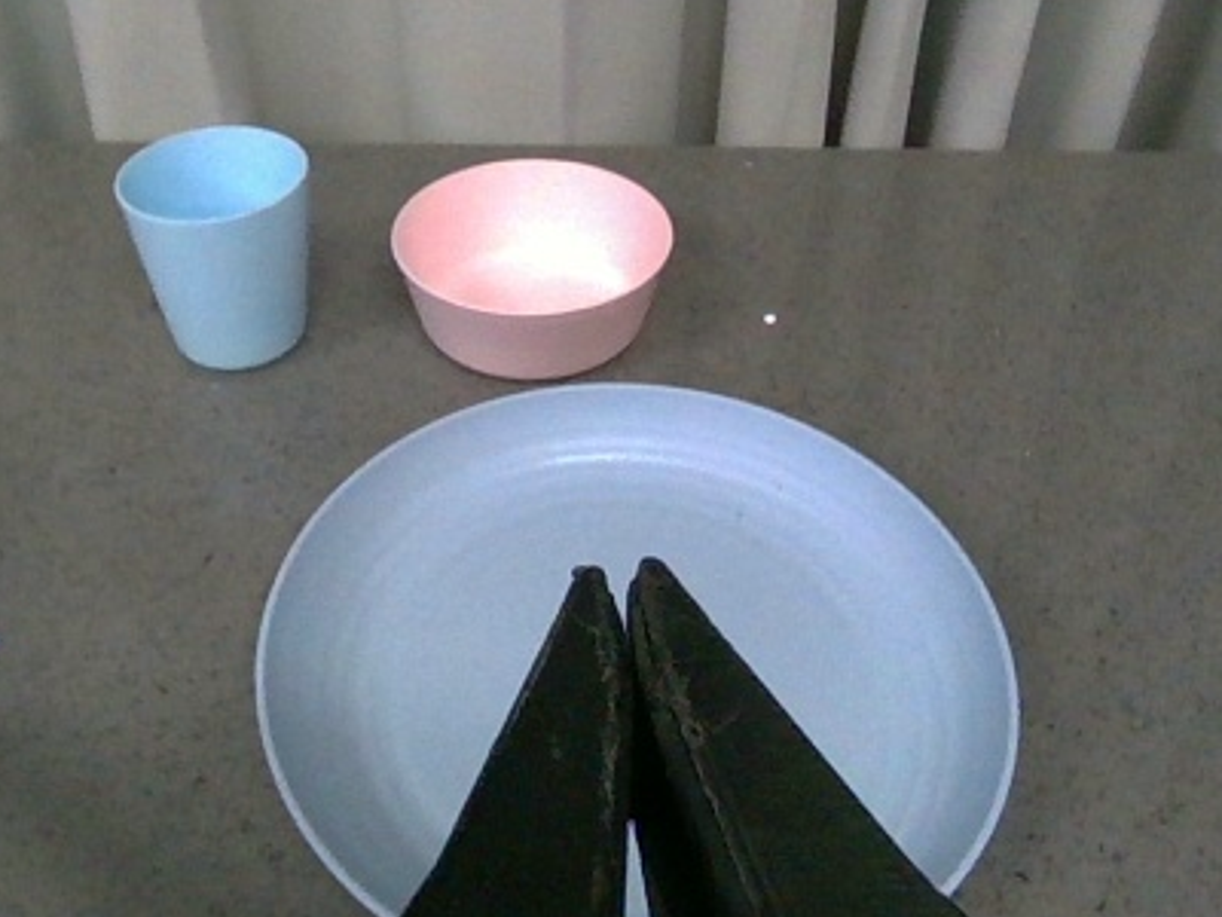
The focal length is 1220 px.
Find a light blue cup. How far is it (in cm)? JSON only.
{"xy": [184, 187], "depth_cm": 51.8}
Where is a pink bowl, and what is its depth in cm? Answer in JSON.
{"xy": [530, 261], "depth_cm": 57.1}
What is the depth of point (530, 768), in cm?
7.4
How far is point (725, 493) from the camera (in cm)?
44.0
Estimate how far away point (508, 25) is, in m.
0.637
